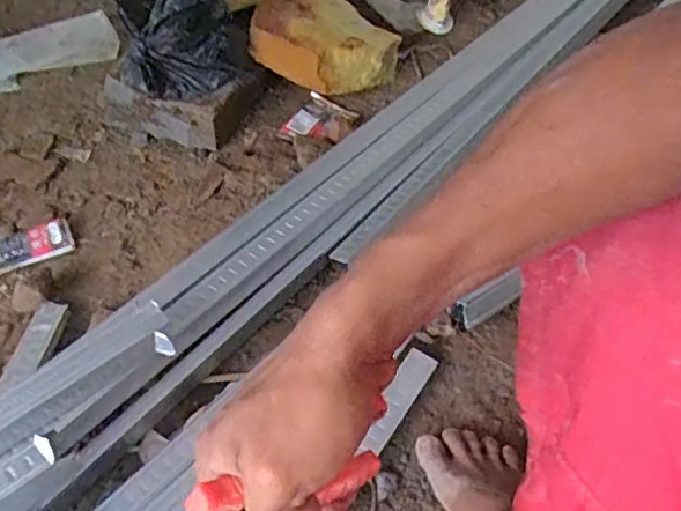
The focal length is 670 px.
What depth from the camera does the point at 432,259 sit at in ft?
0.911

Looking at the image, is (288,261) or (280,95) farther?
(280,95)

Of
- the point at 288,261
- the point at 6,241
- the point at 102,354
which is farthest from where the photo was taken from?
the point at 6,241

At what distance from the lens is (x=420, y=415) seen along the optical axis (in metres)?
0.734

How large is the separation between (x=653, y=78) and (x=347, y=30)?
0.843 meters

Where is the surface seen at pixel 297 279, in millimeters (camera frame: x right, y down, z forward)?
(-52, 29, 809)

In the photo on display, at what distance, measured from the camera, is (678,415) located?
31.1 cm

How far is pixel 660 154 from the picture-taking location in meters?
0.270

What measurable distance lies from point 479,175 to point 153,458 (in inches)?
20.57

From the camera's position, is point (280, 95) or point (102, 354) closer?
point (102, 354)

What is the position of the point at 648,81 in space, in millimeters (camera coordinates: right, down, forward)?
(121, -68, 264)

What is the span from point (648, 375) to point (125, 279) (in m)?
0.690

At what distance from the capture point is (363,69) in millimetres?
1025

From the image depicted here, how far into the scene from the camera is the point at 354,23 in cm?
108.4

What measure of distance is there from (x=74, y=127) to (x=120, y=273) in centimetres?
30.3

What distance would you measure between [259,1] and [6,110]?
1.472 feet

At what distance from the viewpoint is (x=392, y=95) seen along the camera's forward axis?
1091 mm

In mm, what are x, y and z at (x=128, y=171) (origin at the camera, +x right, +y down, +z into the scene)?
(-314, -124, 981)

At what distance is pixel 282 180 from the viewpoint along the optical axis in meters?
0.953

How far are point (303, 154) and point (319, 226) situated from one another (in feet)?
0.584

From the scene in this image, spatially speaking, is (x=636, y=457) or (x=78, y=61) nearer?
(x=636, y=457)

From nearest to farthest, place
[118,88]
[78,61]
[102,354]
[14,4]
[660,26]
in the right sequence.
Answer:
1. [660,26]
2. [102,354]
3. [118,88]
4. [78,61]
5. [14,4]

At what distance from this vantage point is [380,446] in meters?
0.706
